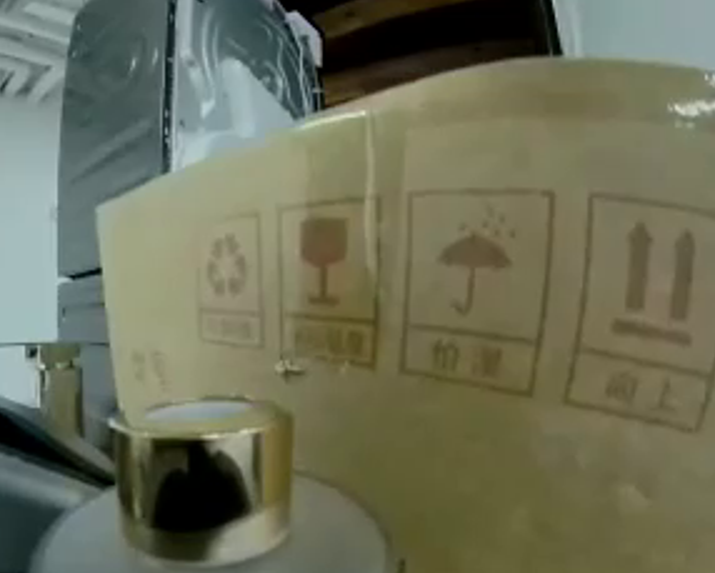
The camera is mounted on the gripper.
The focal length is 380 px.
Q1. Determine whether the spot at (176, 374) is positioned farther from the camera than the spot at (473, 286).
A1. yes

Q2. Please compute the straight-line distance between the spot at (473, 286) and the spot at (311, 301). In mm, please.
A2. 69

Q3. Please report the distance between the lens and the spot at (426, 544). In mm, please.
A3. 152

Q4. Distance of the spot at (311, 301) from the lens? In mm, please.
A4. 176

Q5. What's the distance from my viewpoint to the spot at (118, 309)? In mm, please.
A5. 266

